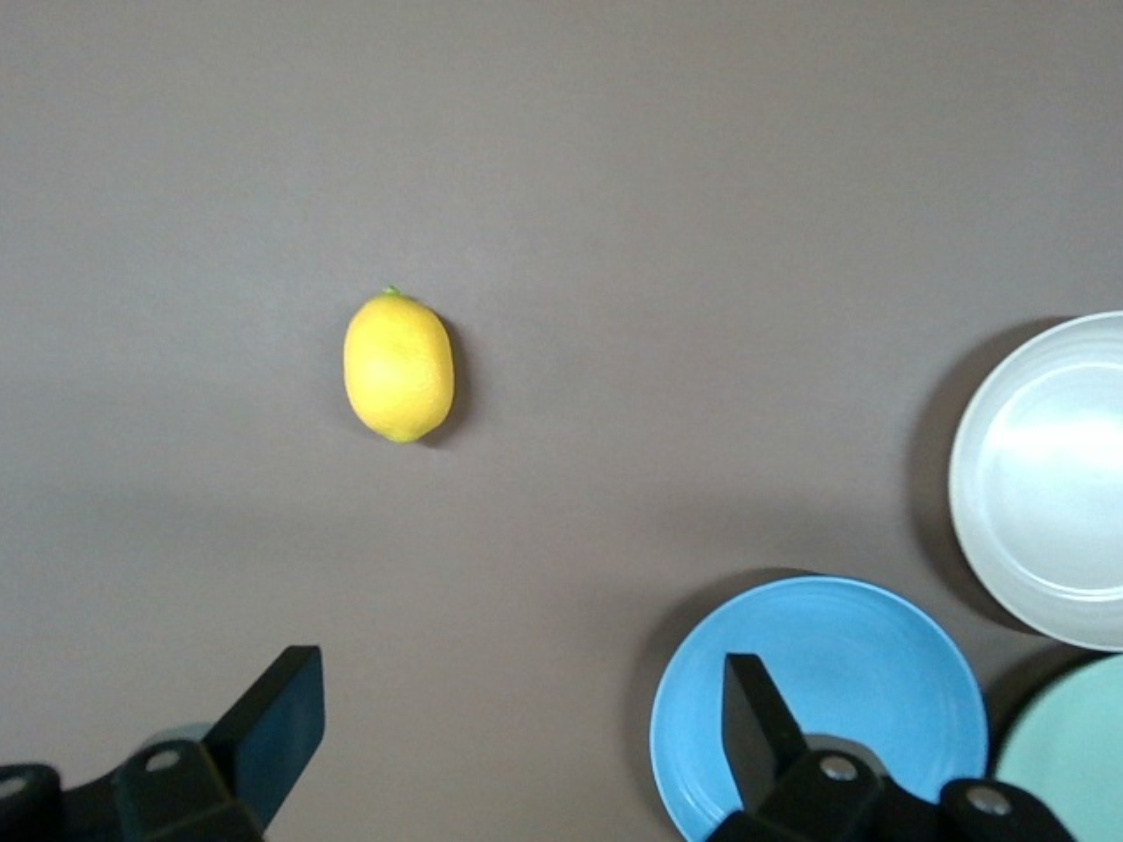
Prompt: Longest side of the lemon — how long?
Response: about 0.086 metres

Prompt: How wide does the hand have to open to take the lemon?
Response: about 0.059 metres

